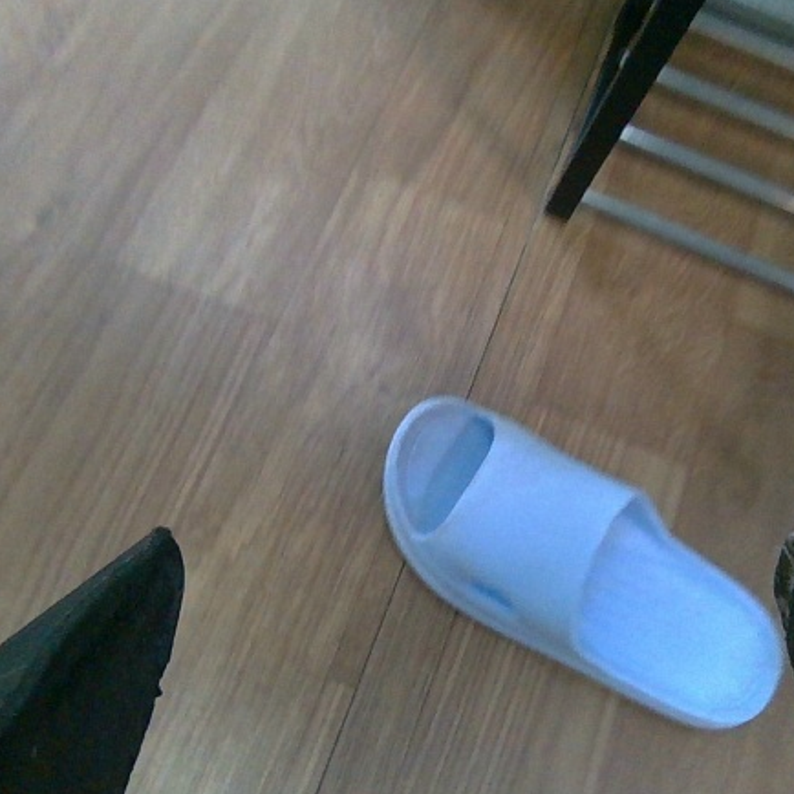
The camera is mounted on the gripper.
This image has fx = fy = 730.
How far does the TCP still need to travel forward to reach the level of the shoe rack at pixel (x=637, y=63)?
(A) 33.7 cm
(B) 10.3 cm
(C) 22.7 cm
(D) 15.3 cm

(A)

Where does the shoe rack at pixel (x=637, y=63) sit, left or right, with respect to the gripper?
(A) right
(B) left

(A)

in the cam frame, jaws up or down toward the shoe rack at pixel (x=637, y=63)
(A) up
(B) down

(A)

